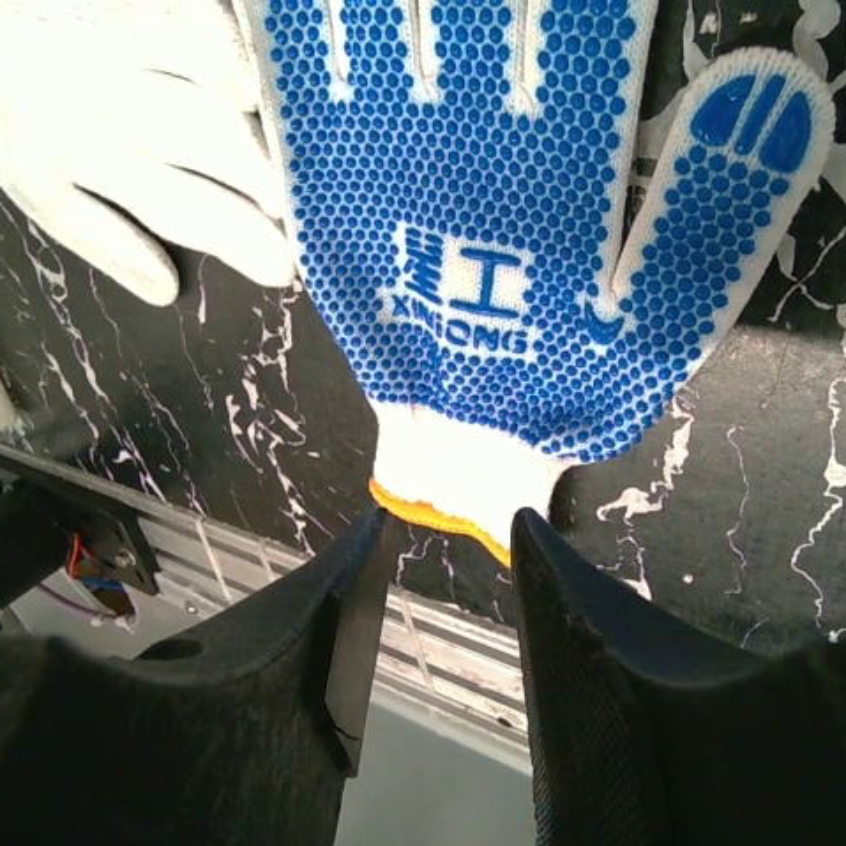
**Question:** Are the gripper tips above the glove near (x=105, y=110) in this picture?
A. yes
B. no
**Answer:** B

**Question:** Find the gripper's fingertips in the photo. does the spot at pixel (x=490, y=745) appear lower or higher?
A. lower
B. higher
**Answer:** A

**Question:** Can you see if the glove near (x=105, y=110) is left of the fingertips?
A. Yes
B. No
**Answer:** A

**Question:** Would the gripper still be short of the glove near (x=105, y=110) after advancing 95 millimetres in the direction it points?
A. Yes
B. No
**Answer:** A

